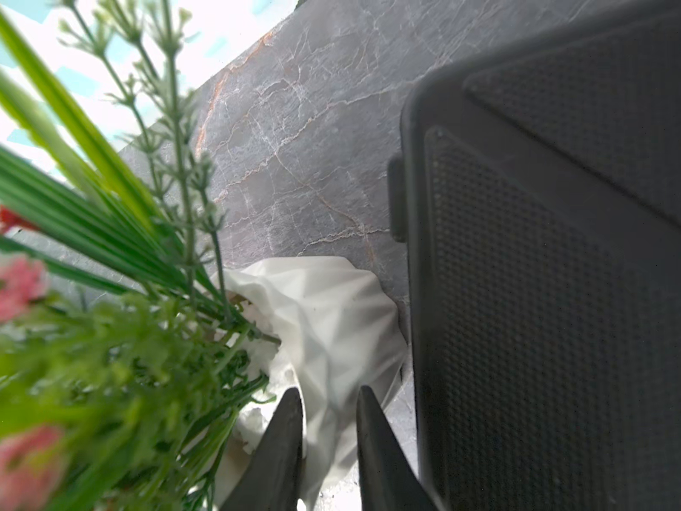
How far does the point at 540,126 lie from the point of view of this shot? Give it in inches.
2.7

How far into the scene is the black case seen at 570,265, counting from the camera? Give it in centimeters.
6.6

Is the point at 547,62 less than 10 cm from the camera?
Yep

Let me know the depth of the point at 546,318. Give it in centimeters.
6.9

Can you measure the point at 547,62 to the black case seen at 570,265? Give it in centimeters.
4.3

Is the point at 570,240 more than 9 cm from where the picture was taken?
Nope

